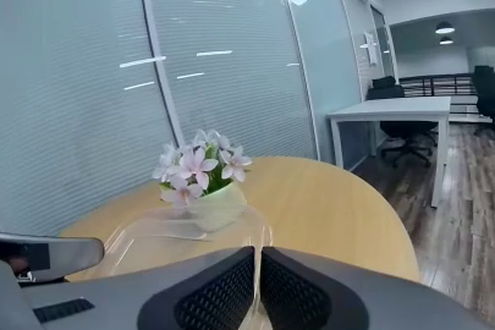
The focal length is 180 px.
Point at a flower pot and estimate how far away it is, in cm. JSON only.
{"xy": [214, 210], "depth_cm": 34.9}
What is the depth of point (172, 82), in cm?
85.7
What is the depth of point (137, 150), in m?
0.804
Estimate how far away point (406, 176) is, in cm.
155.0
